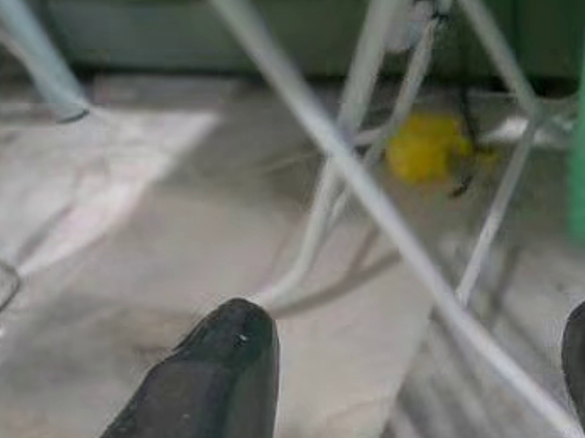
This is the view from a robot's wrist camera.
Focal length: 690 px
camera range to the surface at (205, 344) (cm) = 8.1
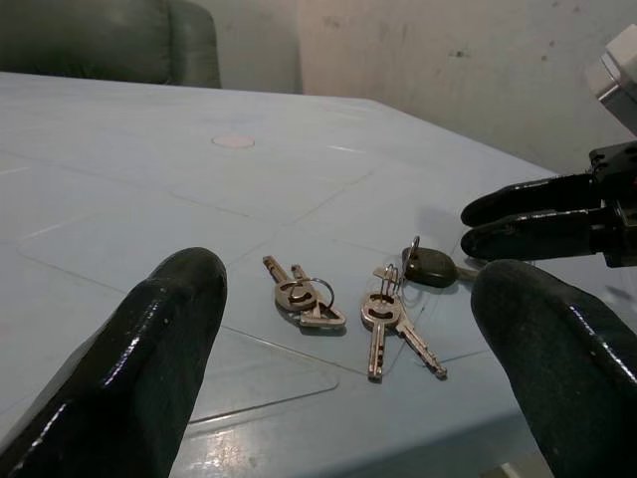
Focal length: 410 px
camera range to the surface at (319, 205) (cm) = 33.7
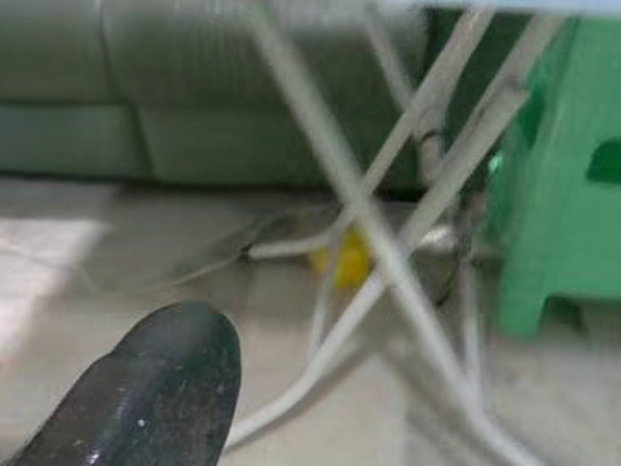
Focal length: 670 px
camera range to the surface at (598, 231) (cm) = 95.4
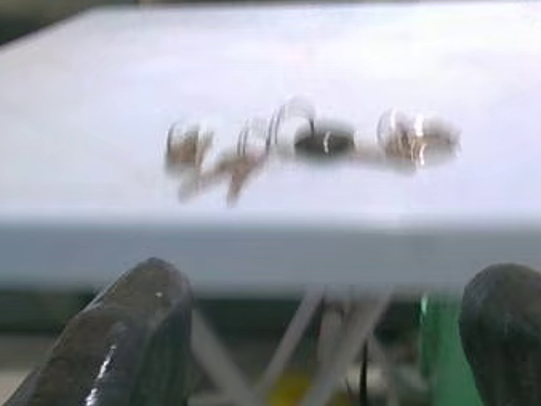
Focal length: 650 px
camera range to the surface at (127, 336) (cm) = 7.2
